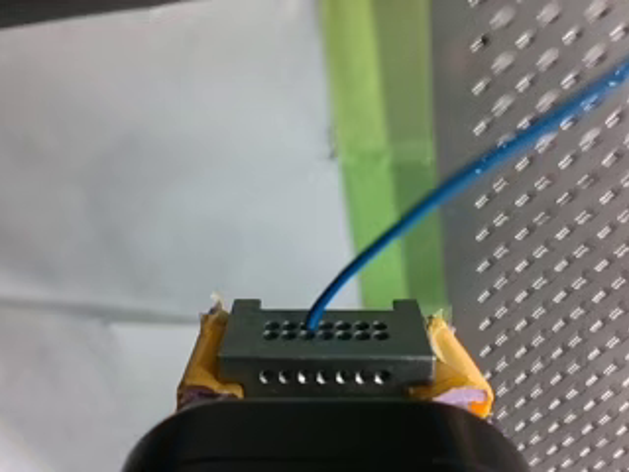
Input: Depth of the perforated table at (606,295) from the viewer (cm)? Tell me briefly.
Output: Roughly 32.3 centimeters.
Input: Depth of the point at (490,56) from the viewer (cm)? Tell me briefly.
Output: Roughly 27.8 centimeters.
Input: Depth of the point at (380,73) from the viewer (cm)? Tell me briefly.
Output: Roughly 29.2 centimeters.
